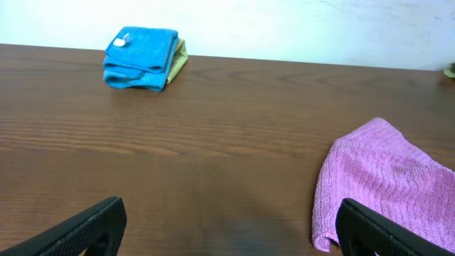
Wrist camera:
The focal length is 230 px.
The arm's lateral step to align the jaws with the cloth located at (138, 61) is 17.2cm to the left.
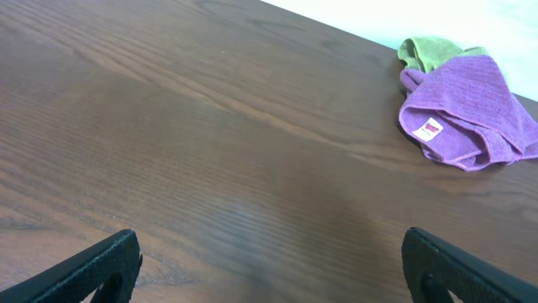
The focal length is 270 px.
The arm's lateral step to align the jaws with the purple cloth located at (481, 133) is 26.5cm to the right.
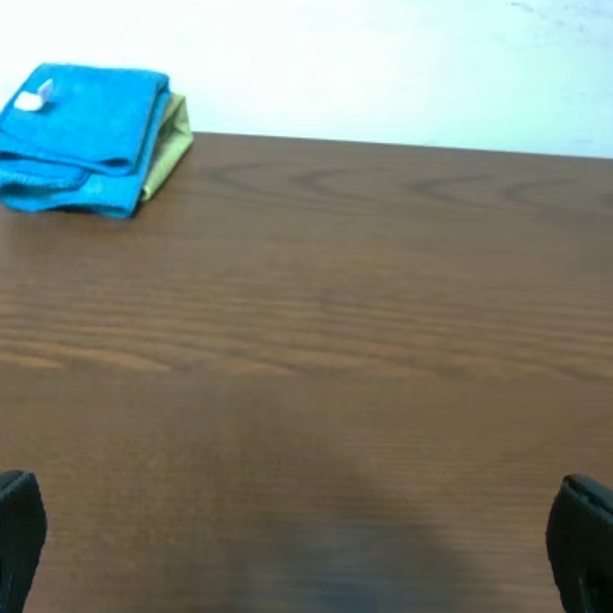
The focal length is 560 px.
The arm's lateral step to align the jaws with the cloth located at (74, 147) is 17.2cm to the left.
